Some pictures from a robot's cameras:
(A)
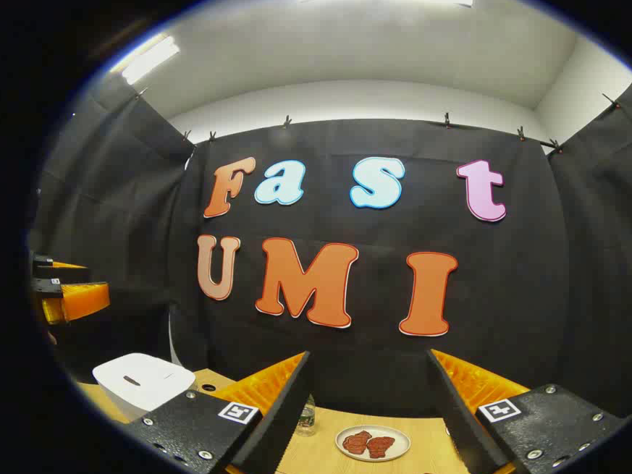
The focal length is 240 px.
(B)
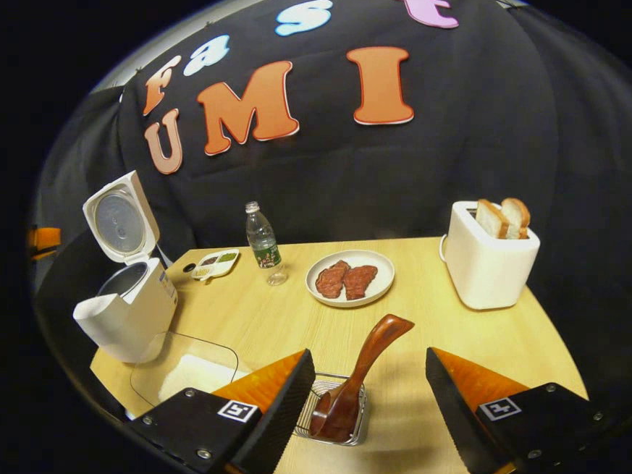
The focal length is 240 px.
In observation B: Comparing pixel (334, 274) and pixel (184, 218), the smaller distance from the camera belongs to pixel (334, 274).
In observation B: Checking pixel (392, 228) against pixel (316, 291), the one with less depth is pixel (316, 291).
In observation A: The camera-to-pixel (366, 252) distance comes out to seven hundred nine millimetres.
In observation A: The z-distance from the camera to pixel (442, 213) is six hundred fifty-nine millimetres.
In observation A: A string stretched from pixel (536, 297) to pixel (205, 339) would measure one thousand two hundred seventy-one millimetres.
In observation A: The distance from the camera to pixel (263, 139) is one thousand fourteen millimetres.
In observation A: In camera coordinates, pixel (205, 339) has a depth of eight hundred twenty-four millimetres.
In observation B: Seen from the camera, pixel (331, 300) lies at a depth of four hundred thirty millimetres.
